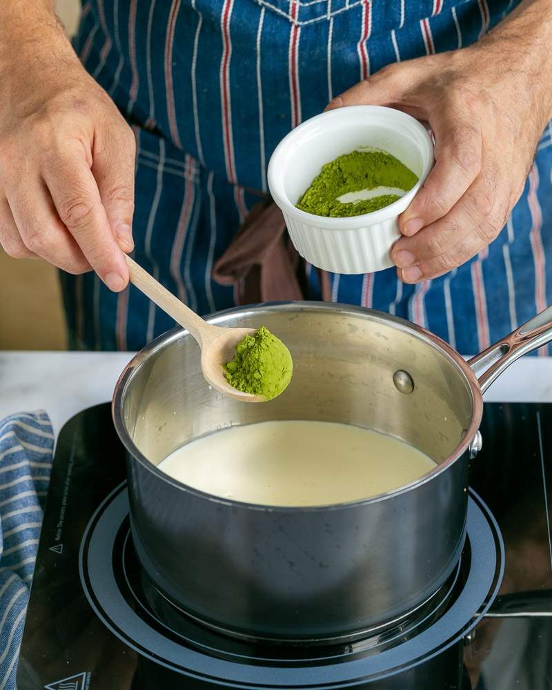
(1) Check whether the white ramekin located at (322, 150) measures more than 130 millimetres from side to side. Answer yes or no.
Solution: No
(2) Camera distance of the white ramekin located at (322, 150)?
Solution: 739 millimetres
